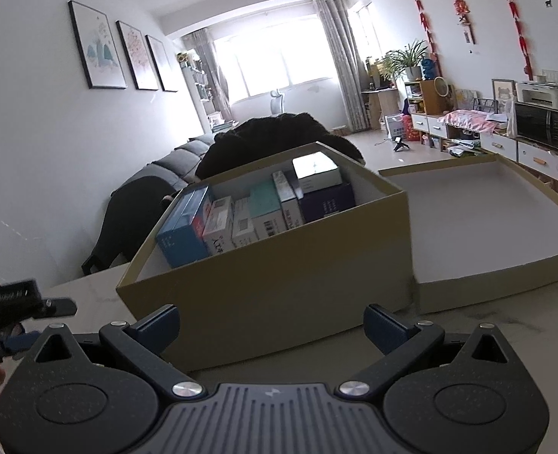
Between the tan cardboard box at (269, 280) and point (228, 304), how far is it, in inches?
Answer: 1.5
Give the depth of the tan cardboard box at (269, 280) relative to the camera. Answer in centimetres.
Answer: 20.6
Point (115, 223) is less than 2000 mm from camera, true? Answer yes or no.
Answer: yes
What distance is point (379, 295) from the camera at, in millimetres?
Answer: 225
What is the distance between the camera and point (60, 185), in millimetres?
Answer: 927
